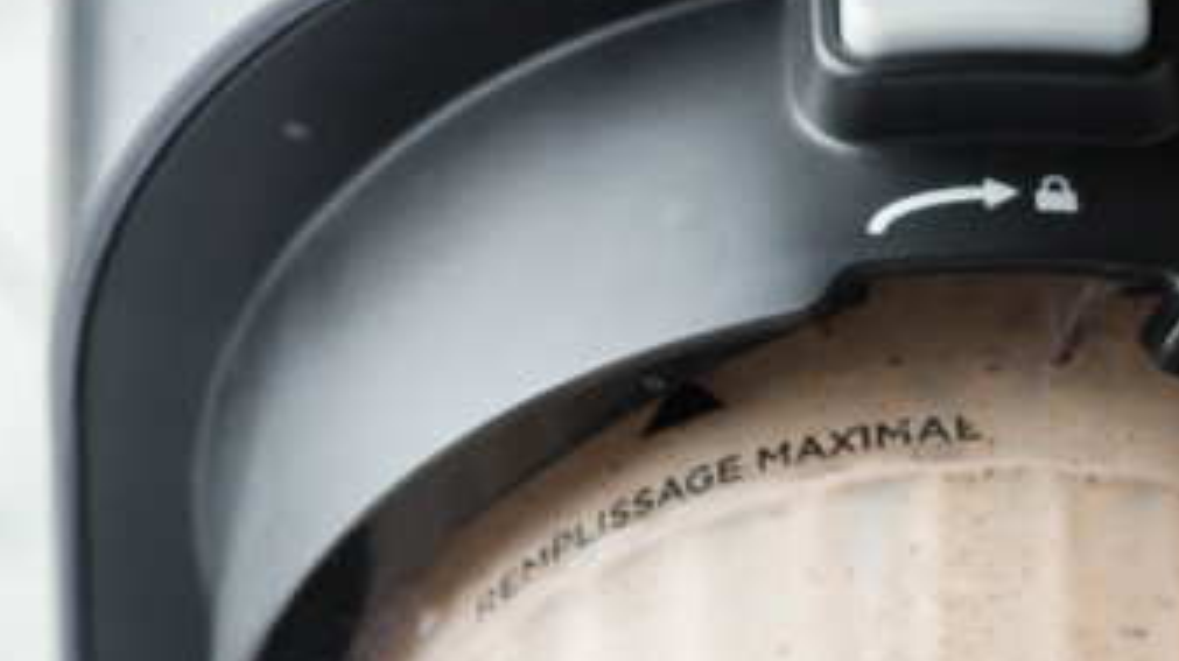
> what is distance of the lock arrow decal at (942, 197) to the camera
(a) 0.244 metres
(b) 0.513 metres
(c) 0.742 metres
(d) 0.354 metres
d
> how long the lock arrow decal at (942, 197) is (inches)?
0.5 inches
